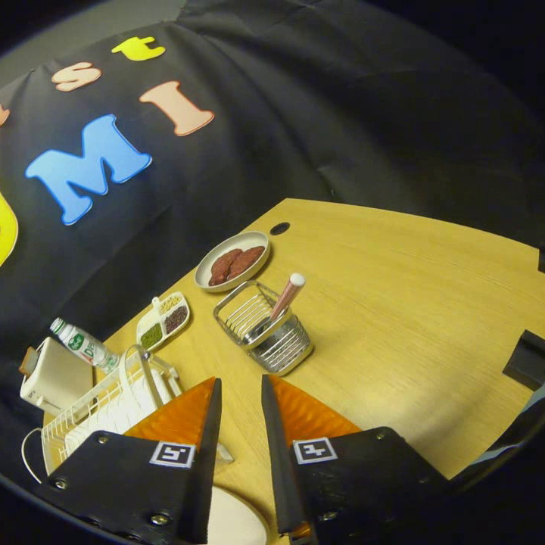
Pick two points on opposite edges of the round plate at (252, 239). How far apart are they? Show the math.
Real size ≈ 19.4 cm
Opposite edges: (196, 282), (269, 241)
Size in pixels = √((269 − 196)² + (282 − 241)²) = 84 px
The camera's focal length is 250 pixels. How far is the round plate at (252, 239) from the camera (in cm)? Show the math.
Distance from the camera = focal length × real size / size in pixels = 250 × 19.4 / 84 = 57.7 cm
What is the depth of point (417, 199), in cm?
54.7
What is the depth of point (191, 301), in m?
0.550
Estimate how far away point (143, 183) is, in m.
0.676
